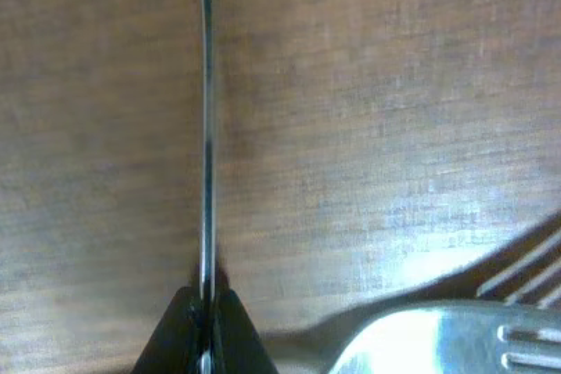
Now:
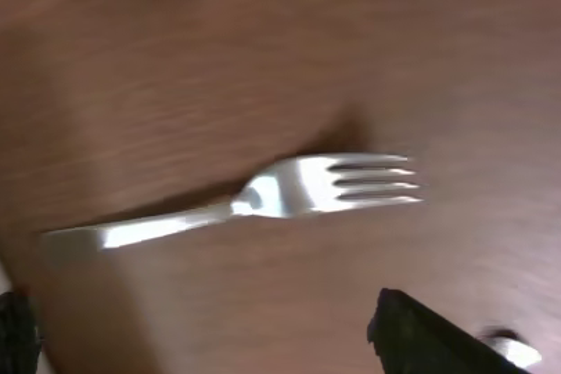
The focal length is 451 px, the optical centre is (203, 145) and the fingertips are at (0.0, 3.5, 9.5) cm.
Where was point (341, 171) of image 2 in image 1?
[526, 343]
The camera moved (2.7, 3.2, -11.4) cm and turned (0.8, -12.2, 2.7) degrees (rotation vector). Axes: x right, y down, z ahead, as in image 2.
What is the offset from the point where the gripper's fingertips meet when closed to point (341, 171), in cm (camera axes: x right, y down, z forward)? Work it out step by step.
Match in image 1: (526, 343)
Lens distortion: small
Corrected for the turn = (526, 343) rotated by (-0.8, 12.2, -2.7) degrees = (716, 373)
Shift in x = 716 - 341 = 375 px
Pixels from centre = 716 - 203 = 513 px
Depth = (focal length * move right - pixels from centre * move ahead) / shift = (451 * 2.7 - 513 * (-11.4)) / 375 = (1217.7 - (-5848.2)) / 375 = 7065.9 / 375 = 18.8 cm
Right of the camera = (x - centre x) * depth / focal length = (341 - 203) * 18.8 / 451 = 5.8 cm
Down from the camera = (y - centre y) * depth / focal length = (171 - 145) * 18.8 / 451 = 1.1 cm
Offset = (right, down, depth) - fingertips = (5.8, 1.1, 18.8) - (0.0, 3.5, 9.5) = (5.8, -2.4, 9.3) cm
Between the fingers? no
